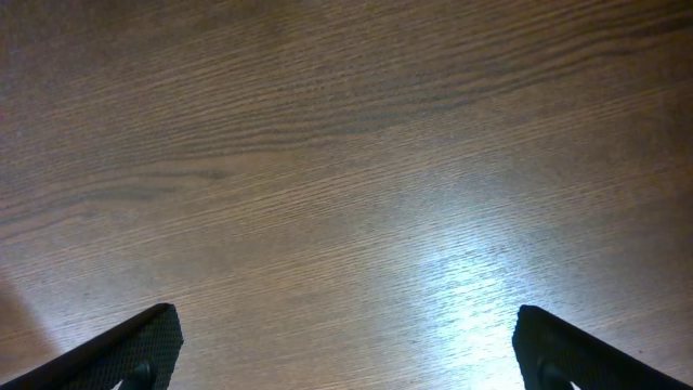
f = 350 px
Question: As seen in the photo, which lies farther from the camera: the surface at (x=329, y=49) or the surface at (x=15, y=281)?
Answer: surface at (x=15, y=281)

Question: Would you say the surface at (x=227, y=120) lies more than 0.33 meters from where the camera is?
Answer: No.

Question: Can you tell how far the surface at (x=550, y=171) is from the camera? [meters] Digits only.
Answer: 0.235

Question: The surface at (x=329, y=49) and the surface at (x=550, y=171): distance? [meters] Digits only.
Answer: 0.166

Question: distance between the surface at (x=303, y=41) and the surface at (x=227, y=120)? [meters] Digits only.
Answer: 0.068

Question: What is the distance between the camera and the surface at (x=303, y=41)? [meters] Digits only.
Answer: 0.211

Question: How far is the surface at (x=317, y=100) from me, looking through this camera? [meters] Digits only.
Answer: 0.220

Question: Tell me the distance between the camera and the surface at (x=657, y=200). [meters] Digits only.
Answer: 0.242

